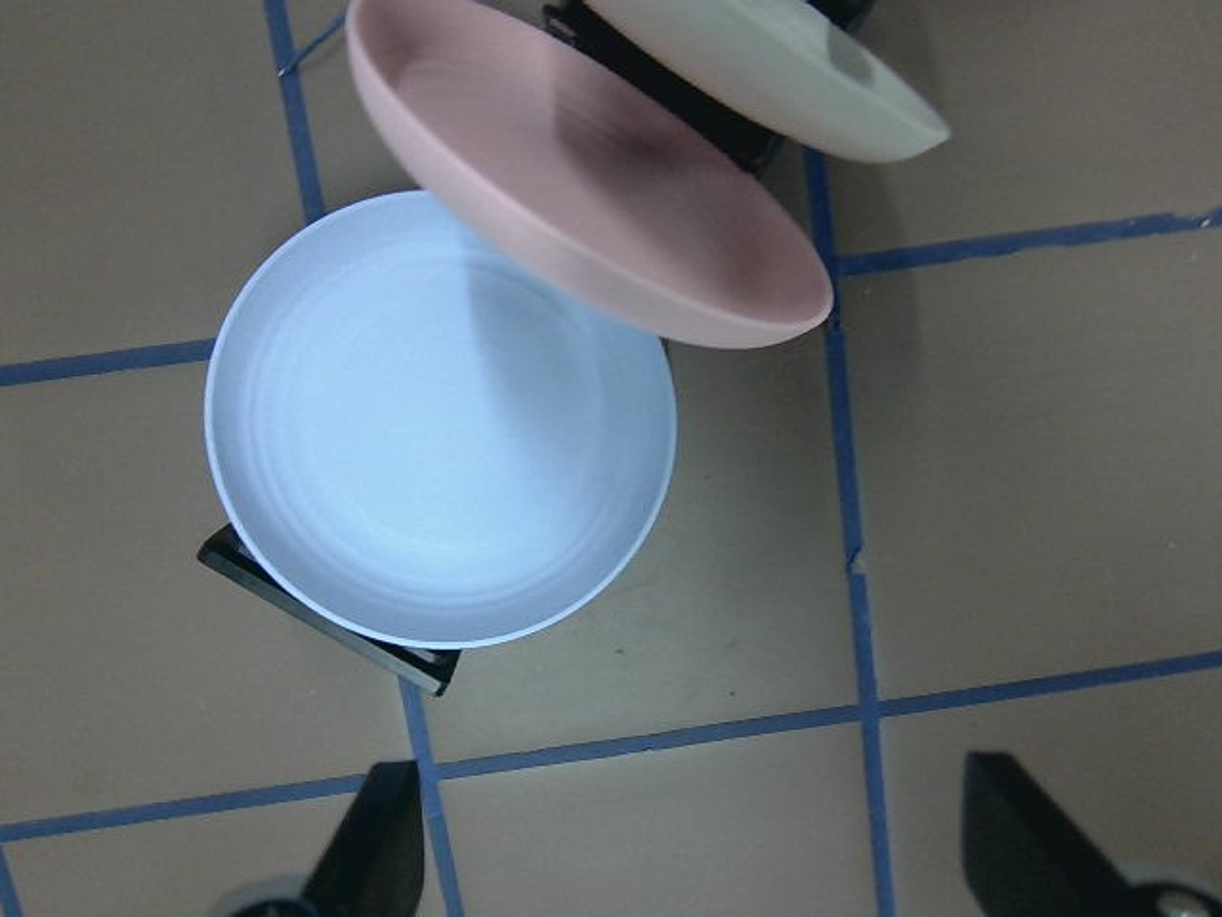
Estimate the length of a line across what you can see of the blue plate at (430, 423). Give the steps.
True size ~ 20.2 cm
Opposite edges: (228, 315), (627, 562)
Size in pixels = sqrt((627 - 228)**2 + (562 - 315)**2) = 469 px
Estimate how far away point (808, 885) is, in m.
0.519
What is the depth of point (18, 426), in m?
0.447
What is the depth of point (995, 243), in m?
0.449
